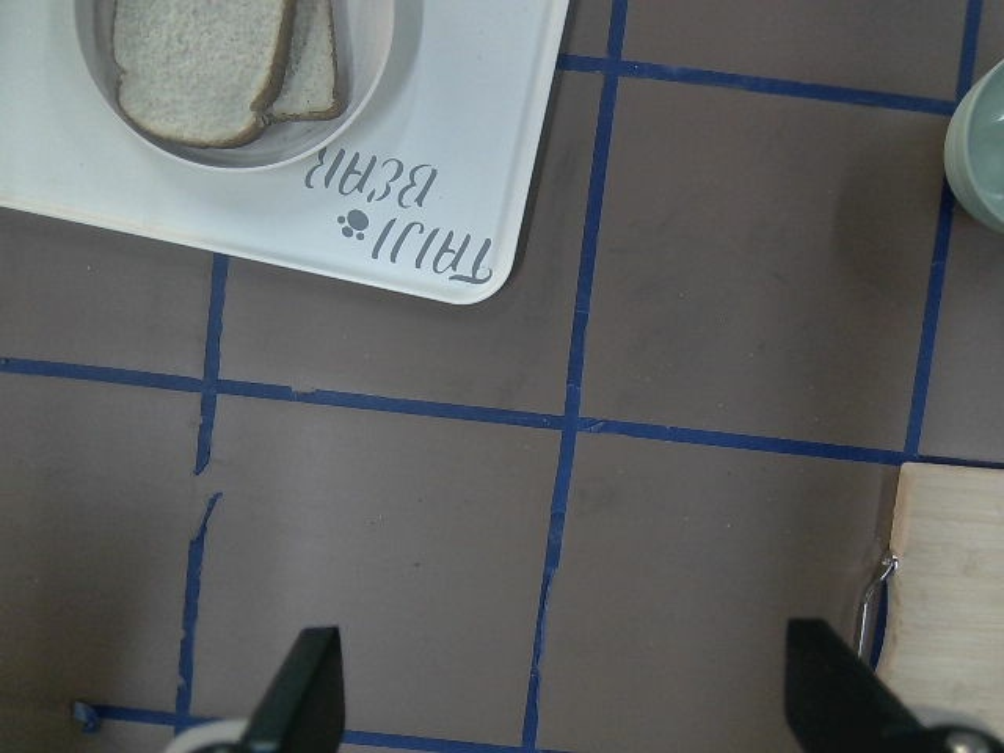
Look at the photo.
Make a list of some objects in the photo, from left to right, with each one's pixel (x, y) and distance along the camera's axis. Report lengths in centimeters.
- bread slice: [196, 72], 44.4 cm
- bread slice: [309, 88], 45.7 cm
- white round bowl: [364, 29], 47.6 cm
- white plastic tray: [424, 195], 48.2 cm
- wooden board: [943, 656], 49.8 cm

